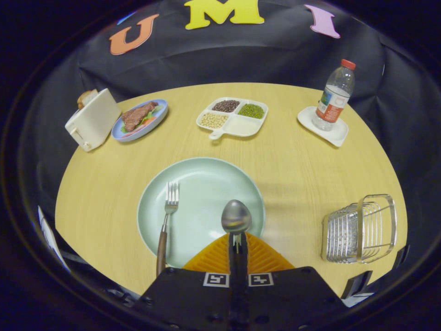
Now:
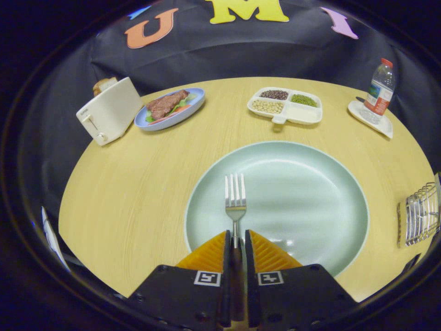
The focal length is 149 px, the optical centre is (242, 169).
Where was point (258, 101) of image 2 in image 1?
[208, 114]
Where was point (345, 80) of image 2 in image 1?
[317, 83]
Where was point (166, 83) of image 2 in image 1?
[144, 87]
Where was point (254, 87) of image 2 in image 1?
[214, 95]
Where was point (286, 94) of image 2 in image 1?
[236, 104]
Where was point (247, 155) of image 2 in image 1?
[181, 168]
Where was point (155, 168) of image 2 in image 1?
[126, 175]
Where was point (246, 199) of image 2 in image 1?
[177, 200]
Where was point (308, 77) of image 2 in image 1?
[277, 80]
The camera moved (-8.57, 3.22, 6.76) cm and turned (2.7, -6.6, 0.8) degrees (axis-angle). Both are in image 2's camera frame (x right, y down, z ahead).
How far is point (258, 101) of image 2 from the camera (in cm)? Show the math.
Same point in image 1: (208, 114)
Lens distortion: too large to triangulate
Estimated depth ~ 30.7 cm
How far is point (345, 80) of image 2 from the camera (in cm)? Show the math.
Same point in image 1: (317, 83)
Lens distortion: too large to triangulate
Estimated depth ~ 49.1 cm
